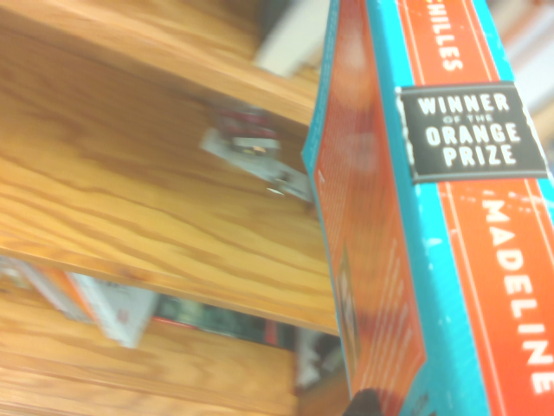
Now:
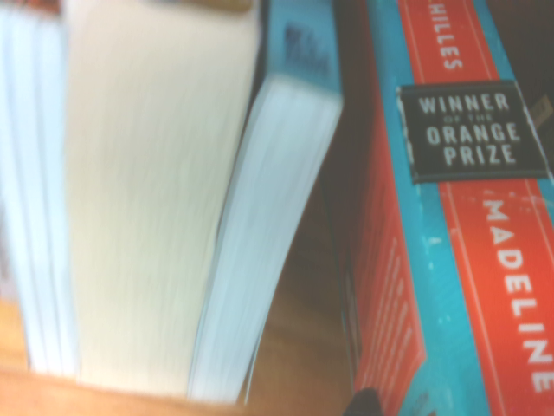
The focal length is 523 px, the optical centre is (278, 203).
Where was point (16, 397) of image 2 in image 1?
out of view
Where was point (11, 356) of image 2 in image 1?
out of view
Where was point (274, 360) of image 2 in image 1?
out of view
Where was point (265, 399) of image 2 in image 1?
out of view
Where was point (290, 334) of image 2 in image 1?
out of view
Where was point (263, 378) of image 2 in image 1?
out of view
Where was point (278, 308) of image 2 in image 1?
out of view
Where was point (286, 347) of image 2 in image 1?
out of view
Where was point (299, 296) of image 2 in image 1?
out of view
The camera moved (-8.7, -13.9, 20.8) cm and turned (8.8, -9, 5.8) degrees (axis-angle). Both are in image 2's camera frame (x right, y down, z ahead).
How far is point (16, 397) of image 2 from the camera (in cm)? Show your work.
Match in image 1: out of view, so can't triangulate
Depth ≈ 15.7 cm
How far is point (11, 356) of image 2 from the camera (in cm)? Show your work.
Match in image 1: out of view, so can't triangulate
Depth ≈ 16.5 cm
